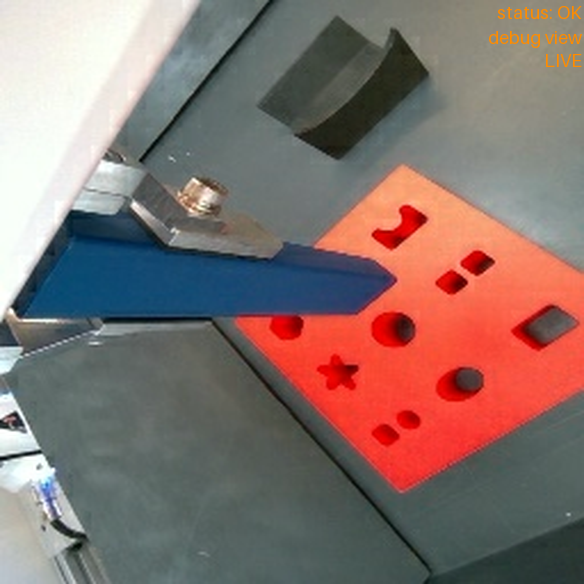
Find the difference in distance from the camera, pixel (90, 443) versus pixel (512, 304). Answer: roughly 9.5 cm
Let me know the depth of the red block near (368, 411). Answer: roughly 35.9 cm
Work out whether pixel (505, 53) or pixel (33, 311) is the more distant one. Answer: pixel (505, 53)
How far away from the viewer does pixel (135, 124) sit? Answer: roughly 59.1 cm
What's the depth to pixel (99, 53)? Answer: roughly 6.3 cm
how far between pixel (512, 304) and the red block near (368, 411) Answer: roughly 14.7 cm
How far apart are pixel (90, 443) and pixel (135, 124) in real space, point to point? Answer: roughly 49.3 cm
